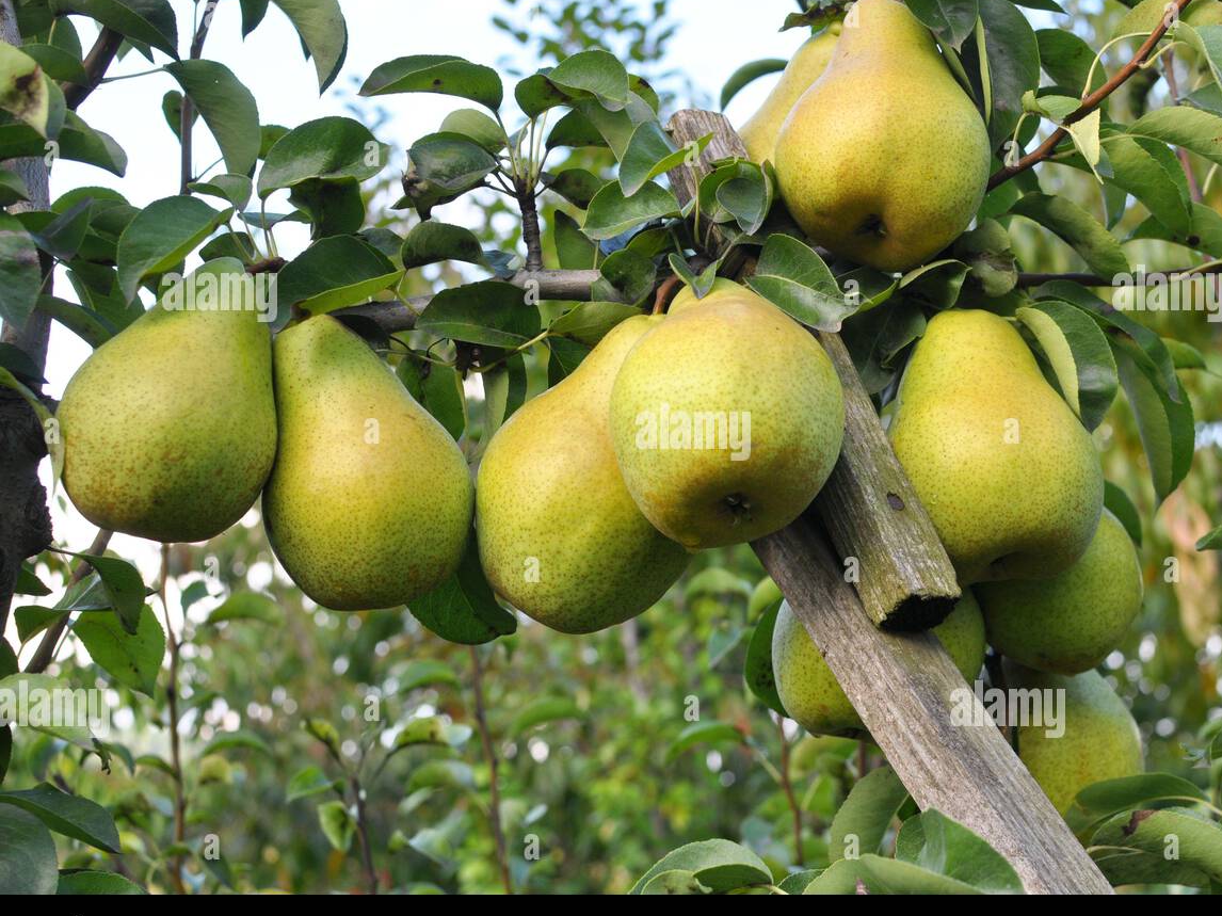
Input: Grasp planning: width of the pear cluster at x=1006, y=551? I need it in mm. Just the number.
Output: 135
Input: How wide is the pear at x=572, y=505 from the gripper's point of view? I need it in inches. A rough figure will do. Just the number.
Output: 3
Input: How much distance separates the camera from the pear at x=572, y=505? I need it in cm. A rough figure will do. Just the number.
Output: 69
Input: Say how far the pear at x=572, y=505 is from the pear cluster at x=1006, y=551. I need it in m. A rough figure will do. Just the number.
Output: 0.16
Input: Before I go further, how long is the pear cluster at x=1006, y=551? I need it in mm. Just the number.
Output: 193
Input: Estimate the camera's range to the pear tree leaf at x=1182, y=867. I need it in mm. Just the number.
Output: 724
